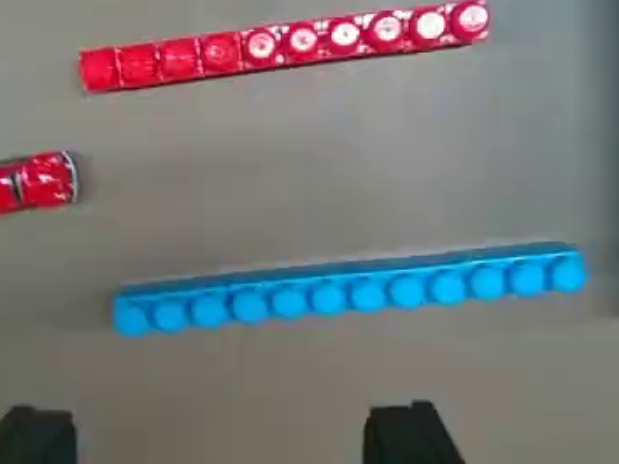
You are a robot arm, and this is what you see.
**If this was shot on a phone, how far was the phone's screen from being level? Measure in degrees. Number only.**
13

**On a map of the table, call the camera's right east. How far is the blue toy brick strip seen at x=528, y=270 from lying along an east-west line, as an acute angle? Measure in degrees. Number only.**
5

